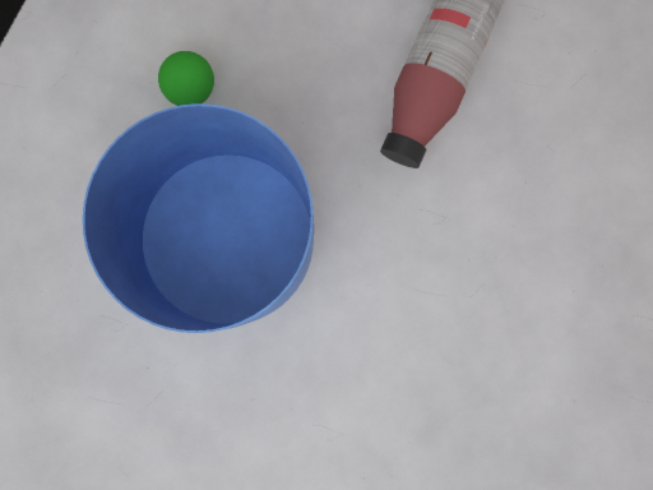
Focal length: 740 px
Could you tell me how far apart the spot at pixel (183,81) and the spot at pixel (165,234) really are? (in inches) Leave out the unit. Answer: 4.3
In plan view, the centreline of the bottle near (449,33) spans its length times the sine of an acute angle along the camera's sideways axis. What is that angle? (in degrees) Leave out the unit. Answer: 25
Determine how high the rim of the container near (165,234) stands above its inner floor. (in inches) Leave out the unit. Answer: 4.7
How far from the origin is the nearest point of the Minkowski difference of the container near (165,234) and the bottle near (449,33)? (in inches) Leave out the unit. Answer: 2.5
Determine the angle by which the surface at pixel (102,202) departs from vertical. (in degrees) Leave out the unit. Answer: 1
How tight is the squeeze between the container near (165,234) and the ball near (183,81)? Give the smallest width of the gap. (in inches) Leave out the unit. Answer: 1.4
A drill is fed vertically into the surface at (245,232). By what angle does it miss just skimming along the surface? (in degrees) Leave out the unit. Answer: 90
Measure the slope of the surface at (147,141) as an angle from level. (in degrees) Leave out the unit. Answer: 89
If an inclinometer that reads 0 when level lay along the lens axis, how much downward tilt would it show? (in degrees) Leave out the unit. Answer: 85
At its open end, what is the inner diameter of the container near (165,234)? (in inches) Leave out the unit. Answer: 5.0
